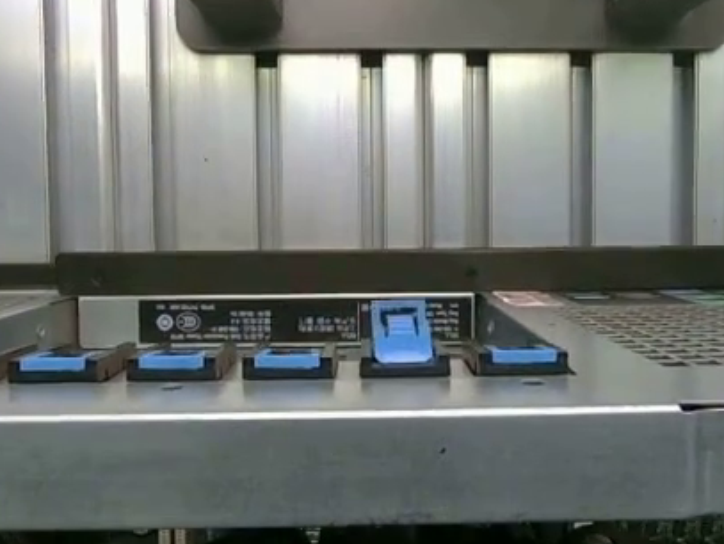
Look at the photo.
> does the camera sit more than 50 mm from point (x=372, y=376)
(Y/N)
Y
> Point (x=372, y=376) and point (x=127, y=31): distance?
200 mm
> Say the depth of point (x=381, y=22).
258 mm
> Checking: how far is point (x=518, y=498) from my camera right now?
101 mm
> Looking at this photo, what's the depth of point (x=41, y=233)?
267 mm
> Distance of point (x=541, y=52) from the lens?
262 mm
